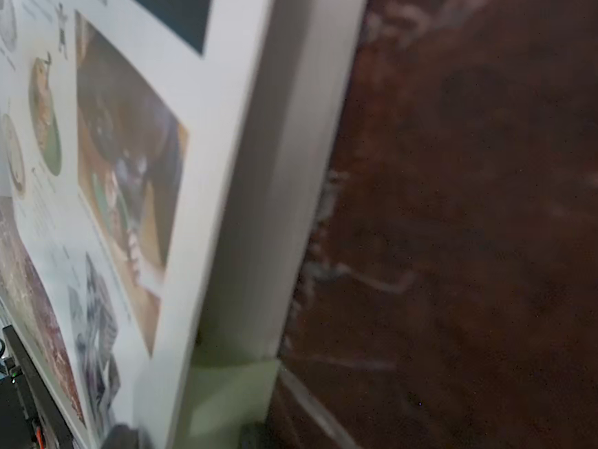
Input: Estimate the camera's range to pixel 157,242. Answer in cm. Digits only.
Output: 8.1
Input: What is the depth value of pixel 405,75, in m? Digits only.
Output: 0.051
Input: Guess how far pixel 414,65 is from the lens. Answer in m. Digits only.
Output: 0.050
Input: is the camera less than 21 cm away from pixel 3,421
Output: no
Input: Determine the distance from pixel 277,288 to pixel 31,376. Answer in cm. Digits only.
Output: 36.5
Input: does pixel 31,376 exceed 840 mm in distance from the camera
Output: no
